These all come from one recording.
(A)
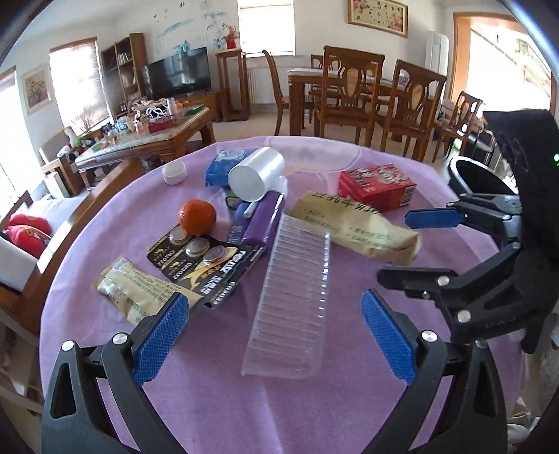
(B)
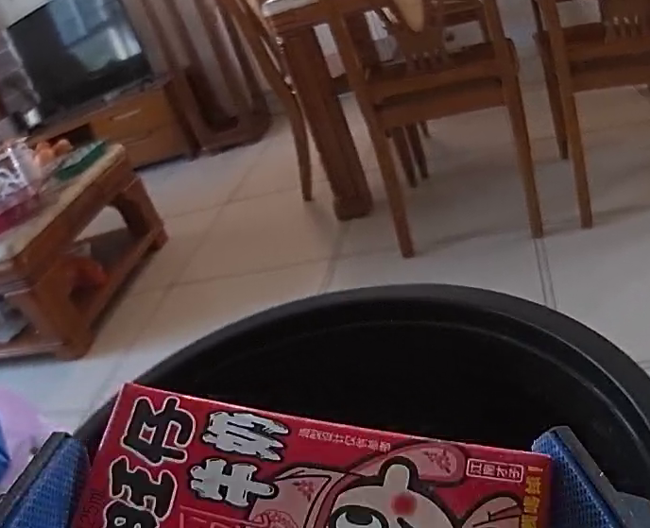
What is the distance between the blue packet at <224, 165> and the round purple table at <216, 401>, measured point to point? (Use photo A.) approx. 24.7 cm
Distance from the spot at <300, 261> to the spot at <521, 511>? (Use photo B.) approx. 178.0 cm
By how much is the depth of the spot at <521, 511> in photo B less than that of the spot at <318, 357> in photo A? 3.0 cm
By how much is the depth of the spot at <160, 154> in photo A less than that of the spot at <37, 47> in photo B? 189.5 cm
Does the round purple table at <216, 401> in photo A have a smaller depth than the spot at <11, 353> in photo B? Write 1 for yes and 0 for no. 1
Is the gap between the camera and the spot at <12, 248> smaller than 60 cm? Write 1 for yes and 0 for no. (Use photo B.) 0
